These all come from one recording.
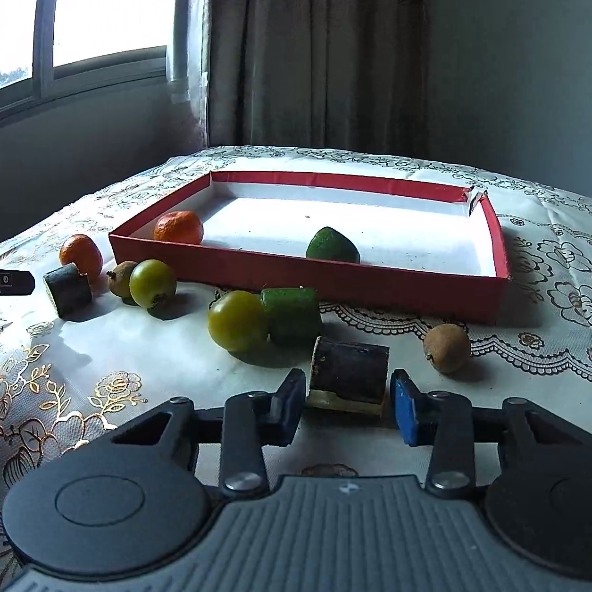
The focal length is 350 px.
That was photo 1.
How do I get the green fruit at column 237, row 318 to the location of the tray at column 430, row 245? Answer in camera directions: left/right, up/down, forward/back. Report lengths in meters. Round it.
0.13 to the right, 0.06 up and 0.13 forward
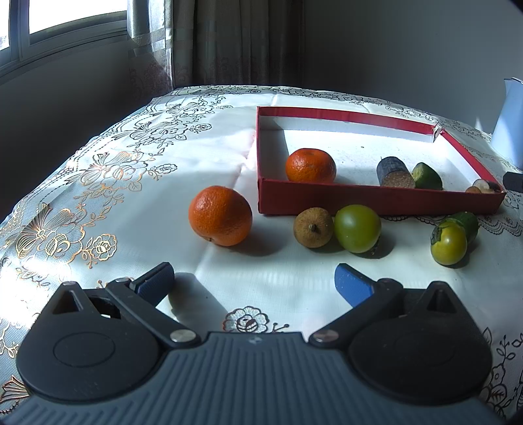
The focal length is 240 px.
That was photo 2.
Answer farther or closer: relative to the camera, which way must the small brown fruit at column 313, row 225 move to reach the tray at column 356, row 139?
farther
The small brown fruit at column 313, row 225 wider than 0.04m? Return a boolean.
False
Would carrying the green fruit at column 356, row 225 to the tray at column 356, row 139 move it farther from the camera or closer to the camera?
farther
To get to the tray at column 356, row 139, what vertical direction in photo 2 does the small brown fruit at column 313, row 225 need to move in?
up
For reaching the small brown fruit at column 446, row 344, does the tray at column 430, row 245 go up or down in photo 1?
down
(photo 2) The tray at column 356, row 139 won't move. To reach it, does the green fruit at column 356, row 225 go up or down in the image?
up
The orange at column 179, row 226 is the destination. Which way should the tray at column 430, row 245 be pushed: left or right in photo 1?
left
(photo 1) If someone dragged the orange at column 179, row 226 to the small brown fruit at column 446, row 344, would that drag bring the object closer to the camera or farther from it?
closer
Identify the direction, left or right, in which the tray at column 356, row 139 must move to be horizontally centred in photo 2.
left
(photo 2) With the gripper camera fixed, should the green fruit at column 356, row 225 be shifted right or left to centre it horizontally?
left
